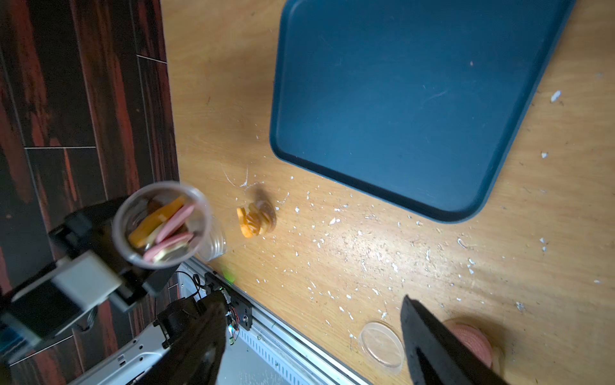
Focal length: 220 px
If the end effector should aim straight at the dark blue plastic tray at (x=406, y=83), what in-plane move is needed? Answer: Right 10.4 centimetres; up 8.0 centimetres.
Quick check: fingertips to the dark blue plastic tray at (x=406, y=83), along the approach axis, how far? Answer: 20.2 centimetres.
